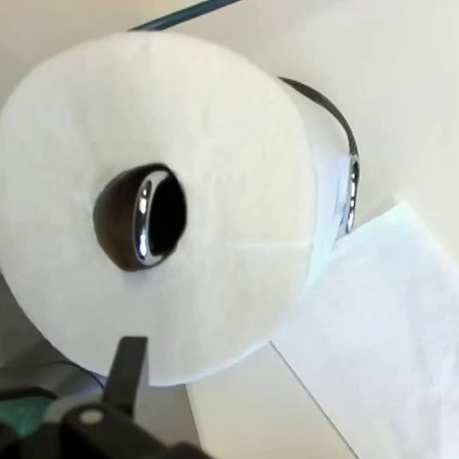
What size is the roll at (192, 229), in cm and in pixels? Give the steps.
Physical size ≈ 14.5 cm
Edges: (0, 115), (301, 294)
Size in pixels = √((301 − 0)² + (294 − 115)²) = 350 px
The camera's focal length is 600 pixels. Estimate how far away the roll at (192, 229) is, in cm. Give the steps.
Distance from the camera = focal length × physical size ÷ size in pixels = 600 × 14.5 ÷ 350 = 24.9 cm
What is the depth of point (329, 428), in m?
0.589
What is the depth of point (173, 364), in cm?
25.6
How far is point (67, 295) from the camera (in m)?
0.261
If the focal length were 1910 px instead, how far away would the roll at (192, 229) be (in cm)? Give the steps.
Distance from the camera = focal length × physical size ÷ size in pixels = 1910 × 14.5 ÷ 350 = 79.1 cm
